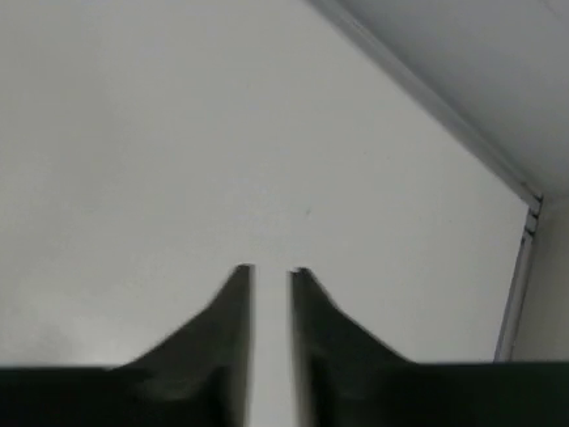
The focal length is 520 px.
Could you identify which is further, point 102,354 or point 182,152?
point 182,152

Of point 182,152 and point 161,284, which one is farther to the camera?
point 182,152

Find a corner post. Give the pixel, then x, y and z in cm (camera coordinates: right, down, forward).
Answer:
[517, 273], at (29.1, 7.4, 64.6)

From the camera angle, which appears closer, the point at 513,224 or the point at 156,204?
the point at 156,204

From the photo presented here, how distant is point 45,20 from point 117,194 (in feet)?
0.509

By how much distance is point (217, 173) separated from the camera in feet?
1.486

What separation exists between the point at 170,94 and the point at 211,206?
0.344 feet

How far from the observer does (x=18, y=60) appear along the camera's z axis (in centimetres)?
39.1

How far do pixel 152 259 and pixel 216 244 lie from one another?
57 millimetres

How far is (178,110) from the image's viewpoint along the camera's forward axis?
1.474ft

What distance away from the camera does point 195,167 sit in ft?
1.457

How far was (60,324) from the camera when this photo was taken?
1.182 feet

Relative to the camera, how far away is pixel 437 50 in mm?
628

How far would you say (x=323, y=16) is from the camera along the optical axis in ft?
1.879

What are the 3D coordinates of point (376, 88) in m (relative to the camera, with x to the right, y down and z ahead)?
(0.104, -0.142, 0.583)

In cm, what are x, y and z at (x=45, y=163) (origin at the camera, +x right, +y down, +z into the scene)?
(-18.0, -3.8, 38.2)

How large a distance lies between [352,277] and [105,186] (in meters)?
0.242

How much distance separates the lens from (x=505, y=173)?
0.693 metres
